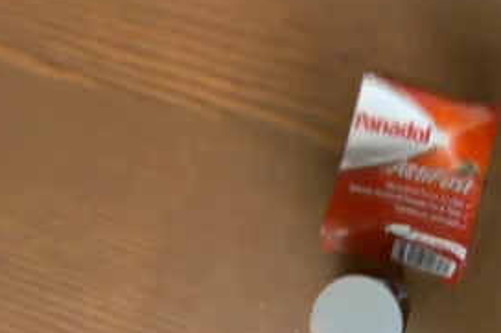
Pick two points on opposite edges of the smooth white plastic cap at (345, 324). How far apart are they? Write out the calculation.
True size ≈ 2.9 cm
Edge pixels: (310, 324), (402, 324)
Apparent size = 402 - 310 = 92 px
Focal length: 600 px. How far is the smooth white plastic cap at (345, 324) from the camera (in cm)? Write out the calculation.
Depth = focal length * true size / apparent size = 600 * 2.9 / 92 = 18.9 cm
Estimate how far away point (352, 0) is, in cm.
35.4
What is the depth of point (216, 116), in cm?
33.9
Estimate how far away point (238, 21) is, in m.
0.357
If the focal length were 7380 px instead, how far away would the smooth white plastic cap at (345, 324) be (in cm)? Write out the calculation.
Depth = focal length * true size / apparent size = 7380 * 2.9 / 92 = 232.6 cm
